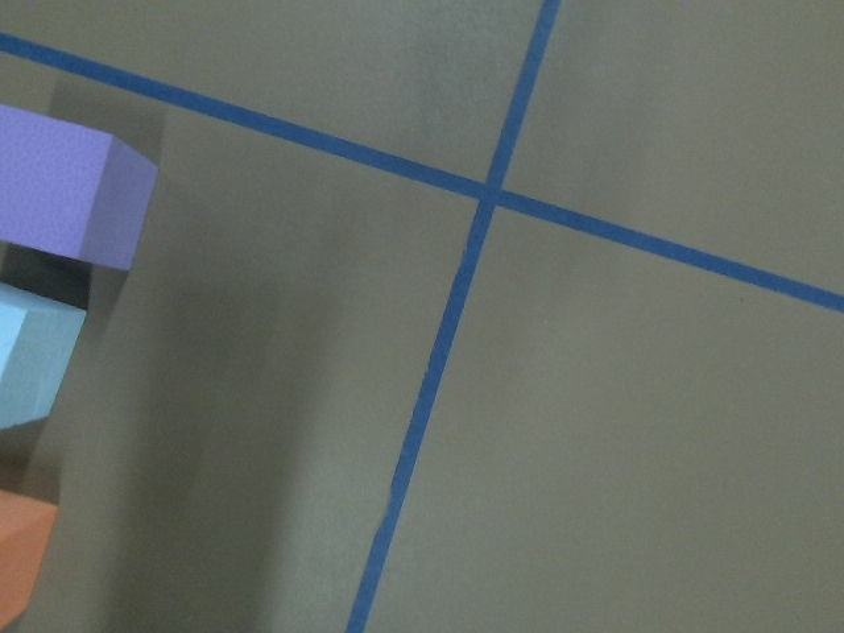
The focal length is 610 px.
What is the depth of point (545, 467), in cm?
35.4
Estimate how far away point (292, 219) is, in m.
0.34
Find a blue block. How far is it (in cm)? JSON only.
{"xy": [40, 329], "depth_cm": 28.6}
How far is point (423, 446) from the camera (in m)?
0.35
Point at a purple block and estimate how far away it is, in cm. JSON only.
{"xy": [74, 185], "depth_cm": 27.7}
